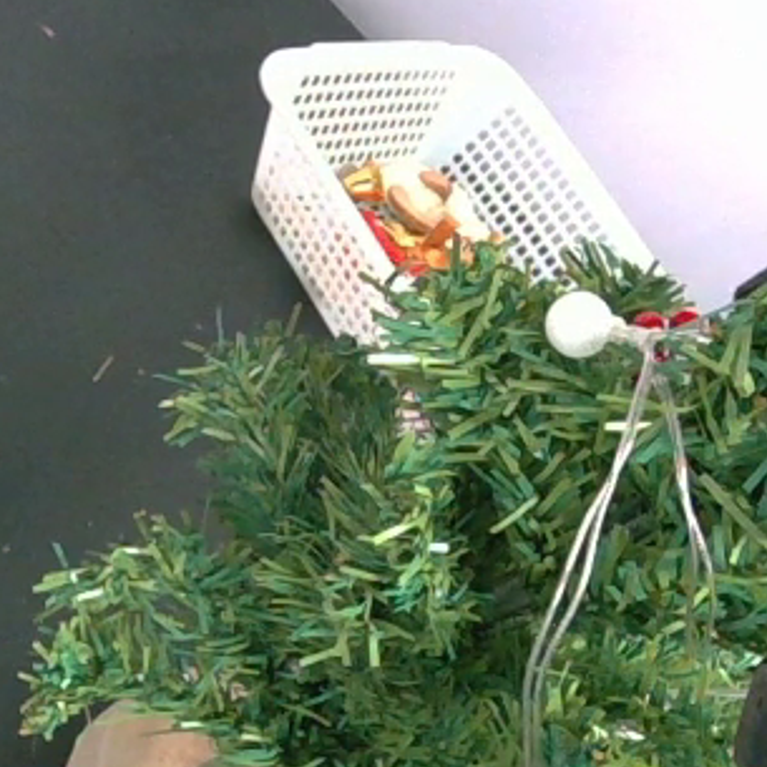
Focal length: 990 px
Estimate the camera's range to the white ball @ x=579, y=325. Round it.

Approximately 0.23 meters

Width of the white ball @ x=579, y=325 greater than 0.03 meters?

No

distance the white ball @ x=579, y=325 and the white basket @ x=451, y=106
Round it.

Approximately 0.59 meters

